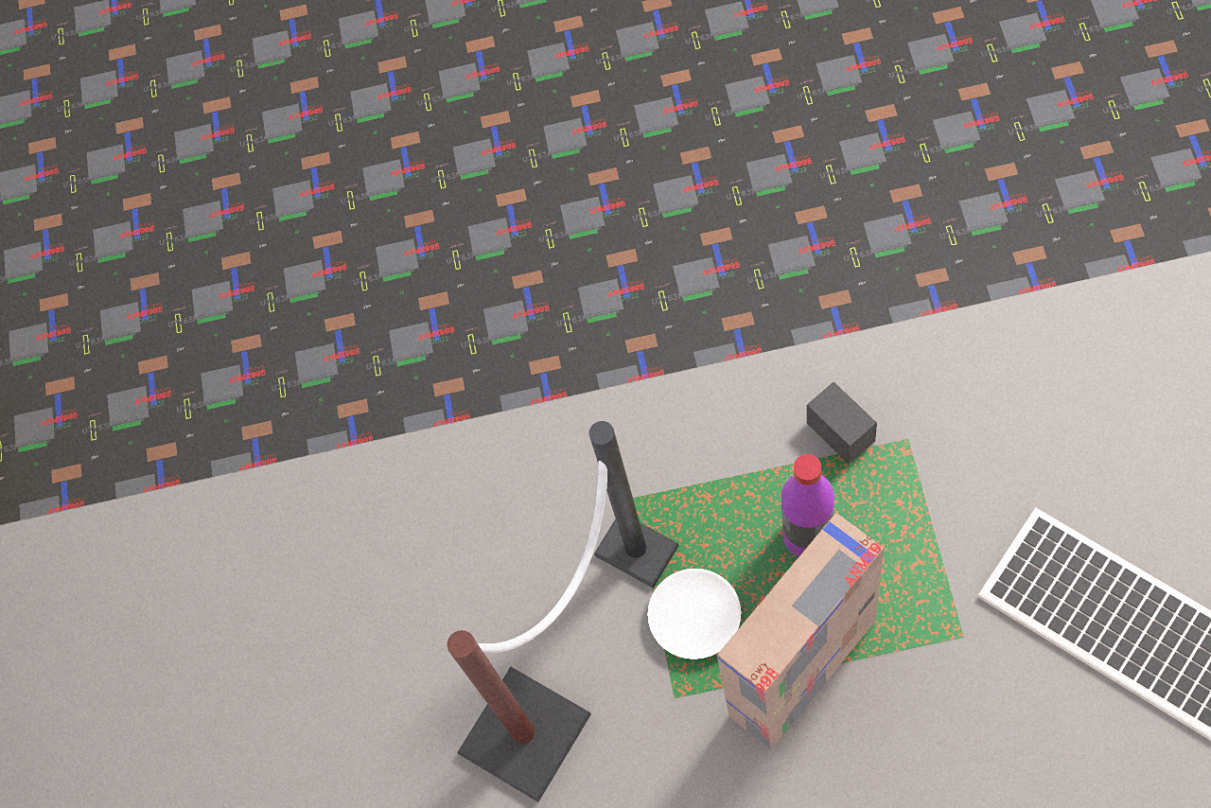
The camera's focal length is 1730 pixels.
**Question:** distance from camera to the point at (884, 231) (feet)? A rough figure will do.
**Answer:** 10

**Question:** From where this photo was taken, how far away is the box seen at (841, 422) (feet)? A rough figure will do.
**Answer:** 7

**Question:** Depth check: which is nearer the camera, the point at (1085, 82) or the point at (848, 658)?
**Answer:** point at (848, 658)

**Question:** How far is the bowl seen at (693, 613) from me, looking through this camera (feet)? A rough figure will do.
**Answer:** 7

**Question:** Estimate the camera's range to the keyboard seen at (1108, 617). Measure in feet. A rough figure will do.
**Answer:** 7

